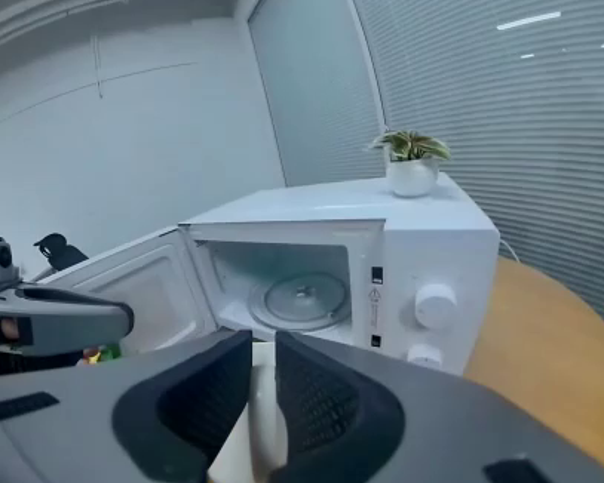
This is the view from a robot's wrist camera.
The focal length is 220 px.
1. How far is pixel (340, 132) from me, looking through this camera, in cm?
117.3 cm
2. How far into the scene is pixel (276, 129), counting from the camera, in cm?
174.4 cm
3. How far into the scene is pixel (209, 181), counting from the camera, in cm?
175.7 cm
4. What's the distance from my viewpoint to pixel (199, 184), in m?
1.724 m
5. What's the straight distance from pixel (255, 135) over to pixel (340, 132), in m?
0.993 m
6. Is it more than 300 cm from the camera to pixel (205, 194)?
No
